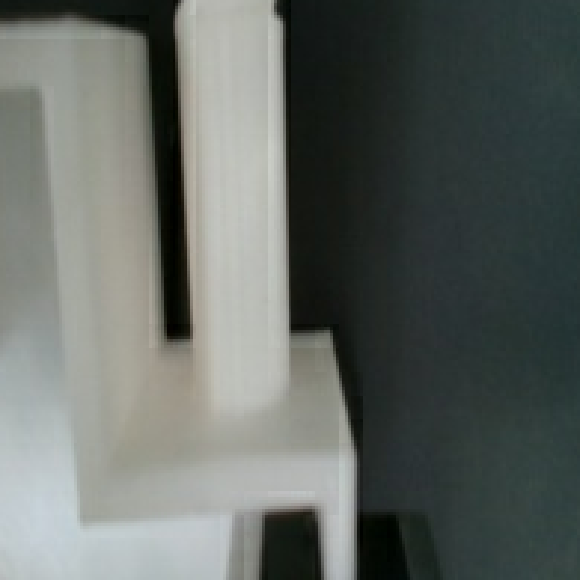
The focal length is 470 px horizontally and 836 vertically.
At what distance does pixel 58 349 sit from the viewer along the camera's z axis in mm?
80

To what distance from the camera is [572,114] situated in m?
0.084

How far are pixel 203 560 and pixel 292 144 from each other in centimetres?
4.5

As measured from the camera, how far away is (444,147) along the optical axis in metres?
0.084

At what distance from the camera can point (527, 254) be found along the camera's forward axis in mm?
87

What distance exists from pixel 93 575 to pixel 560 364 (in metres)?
0.090

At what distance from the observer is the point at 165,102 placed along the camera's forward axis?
7.5cm

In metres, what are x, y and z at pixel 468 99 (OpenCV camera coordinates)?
(0.032, -0.019, 0.083)

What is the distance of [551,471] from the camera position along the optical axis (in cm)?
9.4

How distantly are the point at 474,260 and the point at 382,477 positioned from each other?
0.029 metres

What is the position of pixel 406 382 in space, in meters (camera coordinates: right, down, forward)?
(0.022, 0.010, 0.090)

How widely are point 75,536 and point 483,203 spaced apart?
81mm

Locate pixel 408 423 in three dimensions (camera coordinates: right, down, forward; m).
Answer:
(0.023, 0.015, 0.091)

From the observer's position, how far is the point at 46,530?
84 millimetres

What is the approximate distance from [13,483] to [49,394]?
12 millimetres

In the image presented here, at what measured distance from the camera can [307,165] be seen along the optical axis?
84 mm

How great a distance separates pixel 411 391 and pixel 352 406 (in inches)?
0.46

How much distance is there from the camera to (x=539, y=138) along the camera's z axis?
0.084 meters
